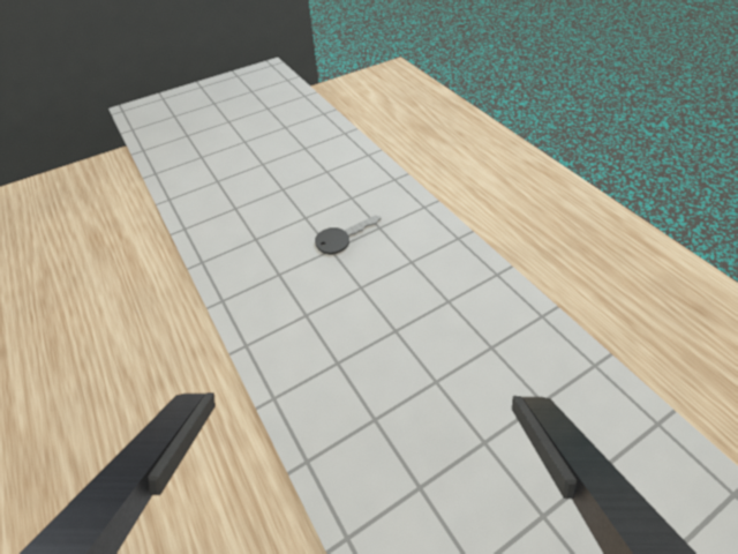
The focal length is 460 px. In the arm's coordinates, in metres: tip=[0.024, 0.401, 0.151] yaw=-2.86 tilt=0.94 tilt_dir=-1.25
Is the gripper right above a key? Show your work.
Key: at (340, 237)
Spot straight below the gripper: (377, 531)
Error right in the image ≈ -0.026 m
Error up in the image ≈ 0.202 m
Image right, in the arm's axes = (cos(yaw), sin(yaw)) = (cos(-2.86), sin(-2.86)) = (-0.961, -0.278)
Image up, in the arm's axes = (-sin(yaw), cos(yaw)) = (0.278, -0.961)
Move = error right × image right + error up × image up = -0.026 × (-0.961, -0.278) + 0.202 × (0.278, -0.961) = (0.081, -0.187) m
Goal = tip + move = (0.024, 0.401) + (0.081, -0.187) = (0.105, 0.214) m
Length of the move = √(0.081² + (-0.187)²) = 0.204 m
Lined up (within 0.02 m)? 0.204 ≥ 0.02, so no
